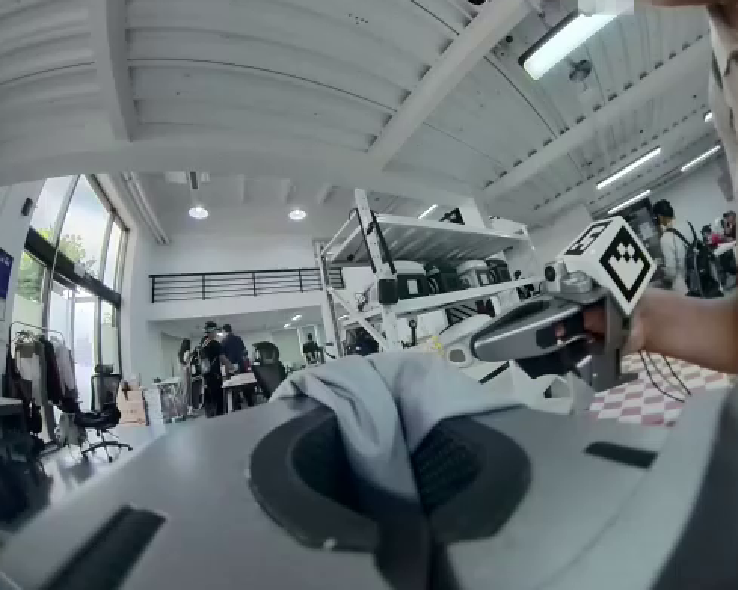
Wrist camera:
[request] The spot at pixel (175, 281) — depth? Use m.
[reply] Roughly 5.554 meters.
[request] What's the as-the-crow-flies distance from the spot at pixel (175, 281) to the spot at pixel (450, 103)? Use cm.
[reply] Roughly 766.0 centimeters in a straight line.
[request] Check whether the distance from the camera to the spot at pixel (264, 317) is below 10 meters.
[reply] Yep.
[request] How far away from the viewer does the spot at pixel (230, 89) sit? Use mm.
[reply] That's 974 millimeters.
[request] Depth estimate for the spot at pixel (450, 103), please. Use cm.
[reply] Roughly 139.3 centimeters.
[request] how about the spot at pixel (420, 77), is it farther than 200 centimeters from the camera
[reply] Nope.
